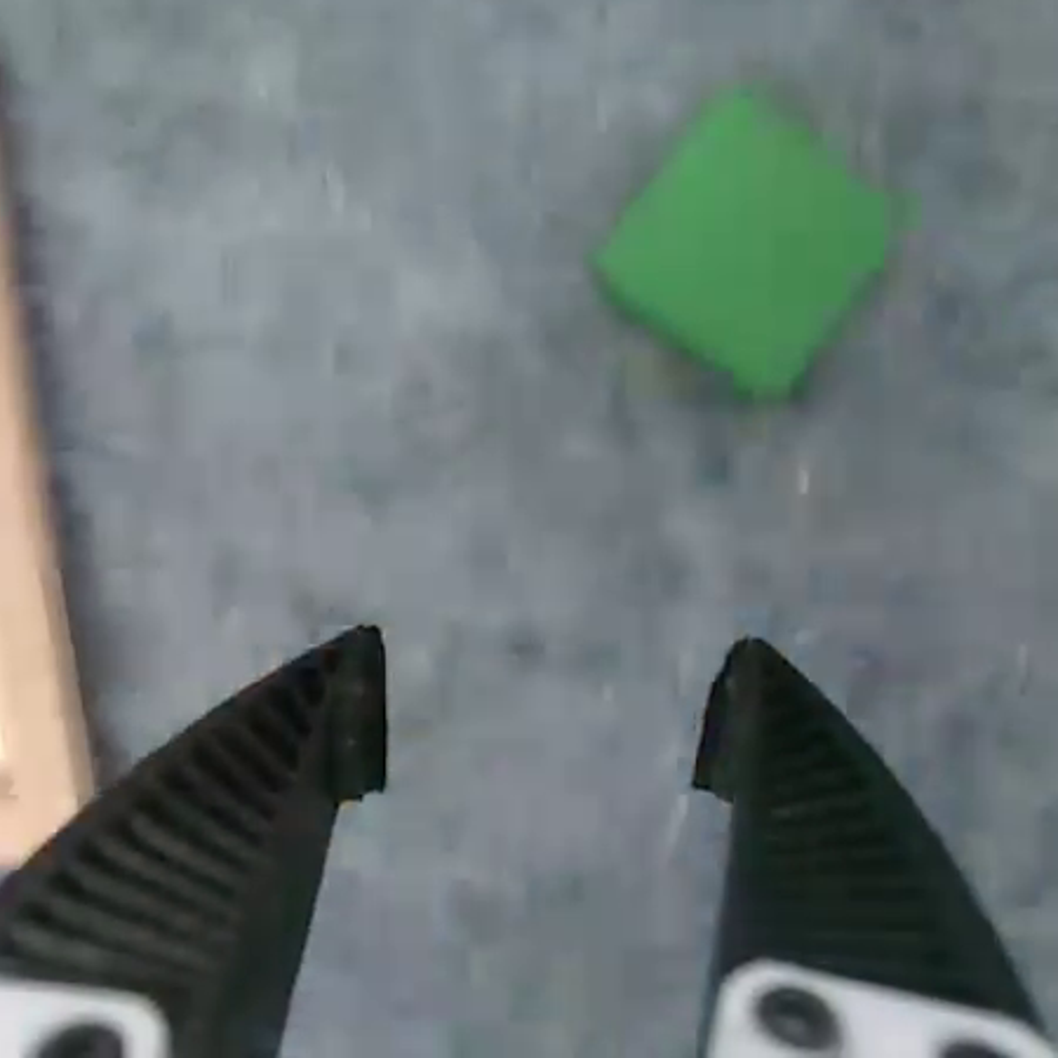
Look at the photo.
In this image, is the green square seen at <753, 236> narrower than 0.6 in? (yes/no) No.
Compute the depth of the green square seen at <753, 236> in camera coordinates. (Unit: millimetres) 160
